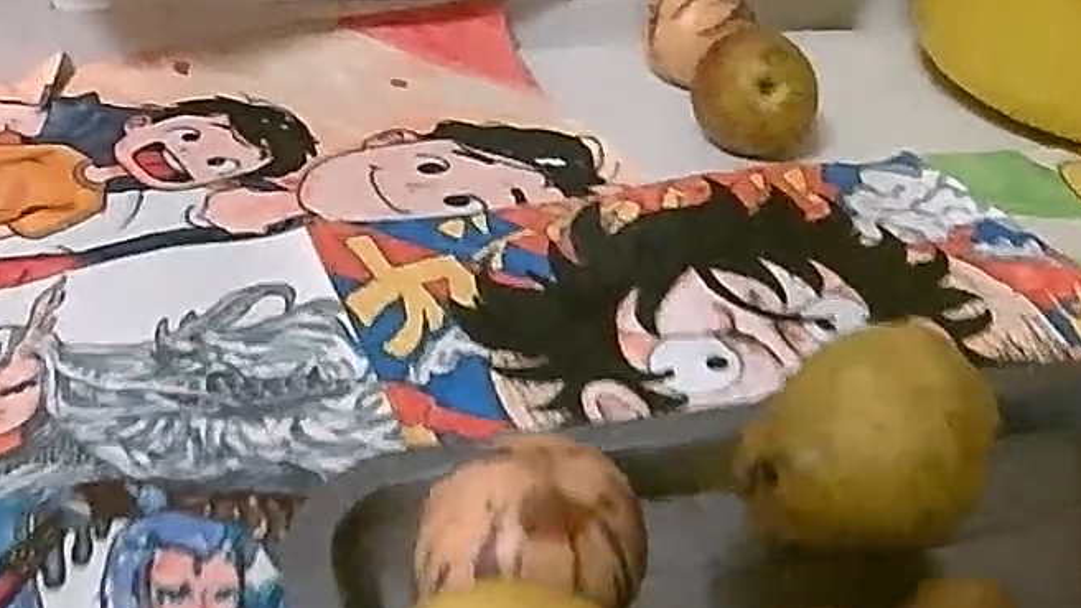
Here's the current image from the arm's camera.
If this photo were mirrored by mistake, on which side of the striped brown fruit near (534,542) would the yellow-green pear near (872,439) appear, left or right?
left
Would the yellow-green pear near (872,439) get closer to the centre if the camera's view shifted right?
yes
